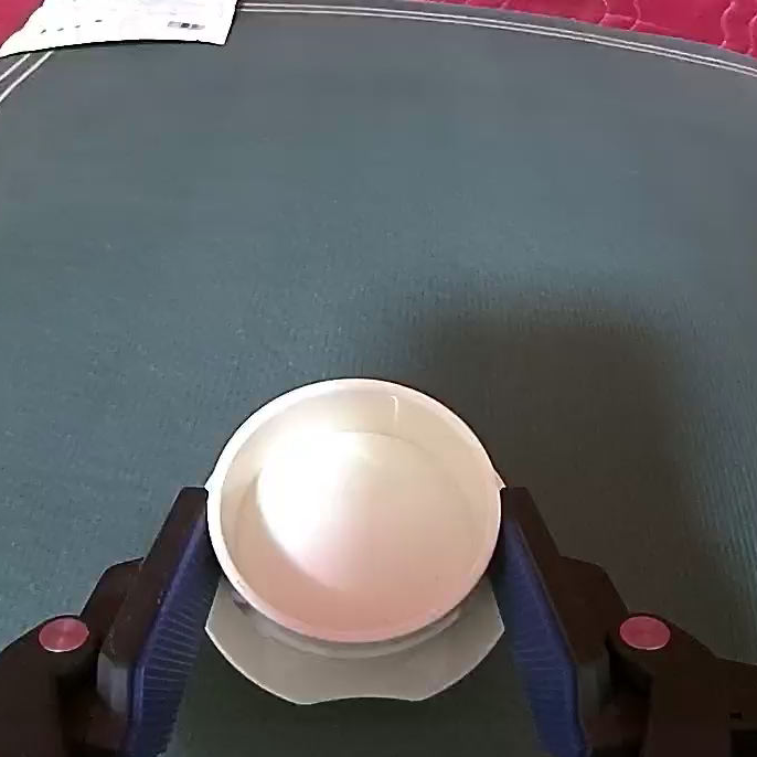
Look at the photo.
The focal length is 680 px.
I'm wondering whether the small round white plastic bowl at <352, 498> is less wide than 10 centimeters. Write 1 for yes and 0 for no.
1

